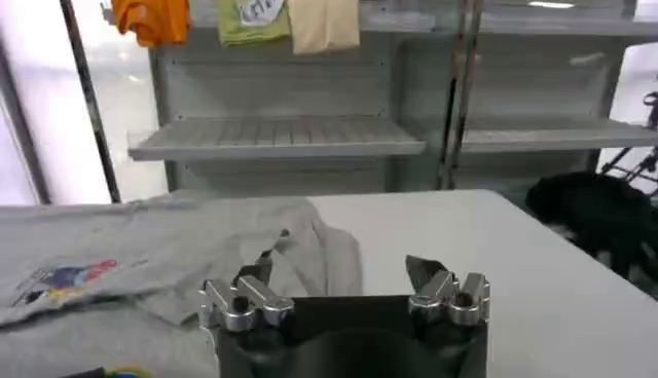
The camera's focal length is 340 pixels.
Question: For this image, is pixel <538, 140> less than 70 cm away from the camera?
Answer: no

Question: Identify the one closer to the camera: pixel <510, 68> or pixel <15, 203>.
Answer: pixel <510, 68>

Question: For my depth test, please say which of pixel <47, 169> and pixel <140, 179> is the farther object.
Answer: pixel <47, 169>

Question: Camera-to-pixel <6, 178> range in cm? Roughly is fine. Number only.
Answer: 161

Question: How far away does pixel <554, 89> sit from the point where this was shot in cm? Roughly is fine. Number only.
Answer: 147

